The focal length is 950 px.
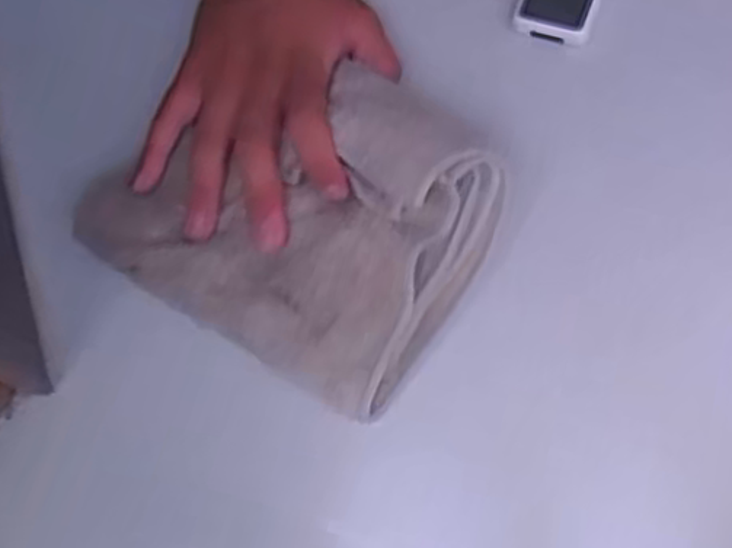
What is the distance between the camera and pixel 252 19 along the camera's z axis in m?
0.516

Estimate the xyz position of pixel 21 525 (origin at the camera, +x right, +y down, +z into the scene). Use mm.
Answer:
(-155, 115, 502)

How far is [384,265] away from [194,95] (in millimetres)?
149

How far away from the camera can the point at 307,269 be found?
0.483 m

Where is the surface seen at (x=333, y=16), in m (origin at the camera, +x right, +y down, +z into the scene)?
(-0.016, -0.141, 0.521)

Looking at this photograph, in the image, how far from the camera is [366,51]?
1.713 feet

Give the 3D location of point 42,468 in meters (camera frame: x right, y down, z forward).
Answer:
(-0.149, 0.091, 0.511)

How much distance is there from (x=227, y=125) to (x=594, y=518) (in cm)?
26.9

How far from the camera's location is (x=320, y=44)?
51.6cm

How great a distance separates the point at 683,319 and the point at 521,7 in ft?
0.652

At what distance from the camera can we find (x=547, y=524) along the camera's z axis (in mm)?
440

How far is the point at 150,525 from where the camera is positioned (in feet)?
1.631

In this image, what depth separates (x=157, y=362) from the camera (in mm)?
525

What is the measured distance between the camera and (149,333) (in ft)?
1.740

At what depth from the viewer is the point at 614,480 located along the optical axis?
17.34 inches

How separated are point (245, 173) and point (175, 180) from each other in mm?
39

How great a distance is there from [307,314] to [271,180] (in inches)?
2.90
